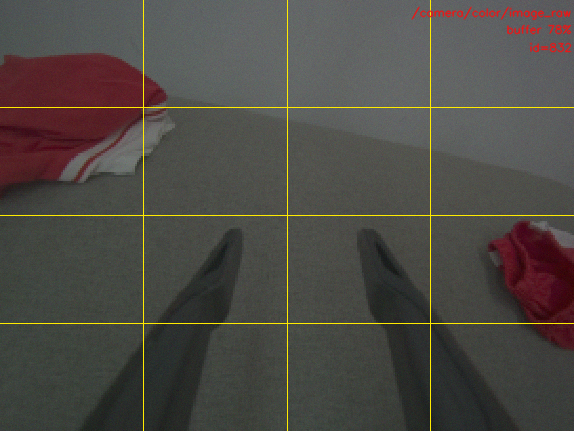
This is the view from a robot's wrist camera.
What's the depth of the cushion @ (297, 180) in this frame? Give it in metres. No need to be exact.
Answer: 0.31
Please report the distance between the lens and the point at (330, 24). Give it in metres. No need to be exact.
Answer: 0.51
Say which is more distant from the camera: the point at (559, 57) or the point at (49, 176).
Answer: point at (559, 57)
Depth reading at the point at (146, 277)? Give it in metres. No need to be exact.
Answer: 0.21
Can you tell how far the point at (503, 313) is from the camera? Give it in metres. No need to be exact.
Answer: 0.26
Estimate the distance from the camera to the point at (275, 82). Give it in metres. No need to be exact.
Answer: 0.58
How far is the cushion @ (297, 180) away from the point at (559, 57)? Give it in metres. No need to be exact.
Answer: 0.69
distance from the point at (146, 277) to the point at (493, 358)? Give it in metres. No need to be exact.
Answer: 0.27
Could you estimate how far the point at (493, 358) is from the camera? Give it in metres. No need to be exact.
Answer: 0.23
